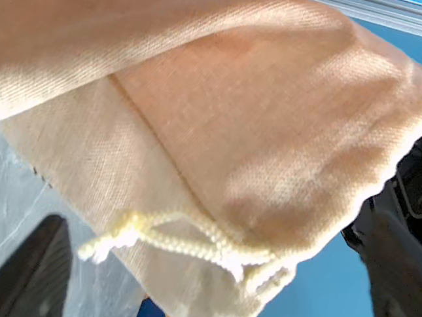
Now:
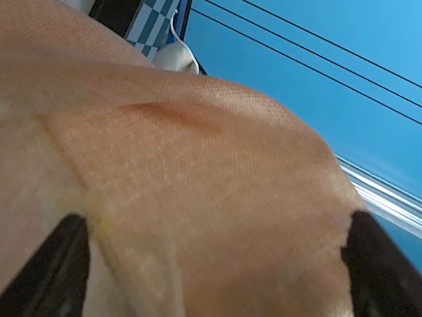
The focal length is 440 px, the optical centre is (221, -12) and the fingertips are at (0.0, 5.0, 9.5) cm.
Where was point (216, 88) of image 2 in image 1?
[255, 6]
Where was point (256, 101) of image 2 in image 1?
[292, 9]
